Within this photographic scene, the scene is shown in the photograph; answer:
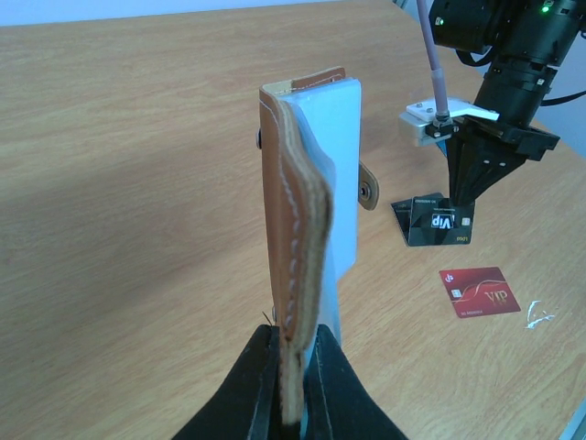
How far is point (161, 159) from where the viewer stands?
381mm

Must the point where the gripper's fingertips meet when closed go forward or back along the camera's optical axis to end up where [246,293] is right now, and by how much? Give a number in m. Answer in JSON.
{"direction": "forward", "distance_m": 0.226}

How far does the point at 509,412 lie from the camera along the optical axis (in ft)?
1.045

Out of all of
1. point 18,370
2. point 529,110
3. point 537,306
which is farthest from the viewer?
point 537,306

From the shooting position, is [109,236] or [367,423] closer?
[367,423]

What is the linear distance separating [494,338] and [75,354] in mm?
378

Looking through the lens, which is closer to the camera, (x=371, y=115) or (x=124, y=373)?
(x=124, y=373)

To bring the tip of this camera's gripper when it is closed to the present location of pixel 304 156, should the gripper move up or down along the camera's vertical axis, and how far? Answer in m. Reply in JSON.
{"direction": "up", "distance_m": 0.046}

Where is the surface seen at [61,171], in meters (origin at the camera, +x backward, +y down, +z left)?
(-0.343, -0.044, 0.220)

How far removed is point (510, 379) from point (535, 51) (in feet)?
0.987

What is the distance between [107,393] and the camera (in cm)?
25.2

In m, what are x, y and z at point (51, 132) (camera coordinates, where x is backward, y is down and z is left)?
(-0.366, -0.087, 0.246)

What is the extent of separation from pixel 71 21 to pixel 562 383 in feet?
2.339

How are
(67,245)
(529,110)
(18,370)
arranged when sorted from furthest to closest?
(529,110) > (67,245) > (18,370)

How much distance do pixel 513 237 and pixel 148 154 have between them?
1.469 ft

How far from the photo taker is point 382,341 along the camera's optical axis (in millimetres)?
327

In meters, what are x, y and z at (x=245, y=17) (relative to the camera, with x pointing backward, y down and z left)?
(-0.590, -0.330, 0.073)

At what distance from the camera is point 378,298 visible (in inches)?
13.84

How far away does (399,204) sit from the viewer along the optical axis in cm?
43.0

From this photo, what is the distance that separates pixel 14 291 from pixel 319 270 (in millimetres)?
304

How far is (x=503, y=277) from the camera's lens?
407mm

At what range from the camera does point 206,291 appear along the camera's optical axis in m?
0.313

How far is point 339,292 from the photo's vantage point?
34.5cm

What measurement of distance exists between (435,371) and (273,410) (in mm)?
308

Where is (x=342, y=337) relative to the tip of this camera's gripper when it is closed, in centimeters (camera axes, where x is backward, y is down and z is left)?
(-22.4, 7.4, -4.7)

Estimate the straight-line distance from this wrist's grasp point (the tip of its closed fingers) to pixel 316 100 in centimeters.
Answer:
8.2
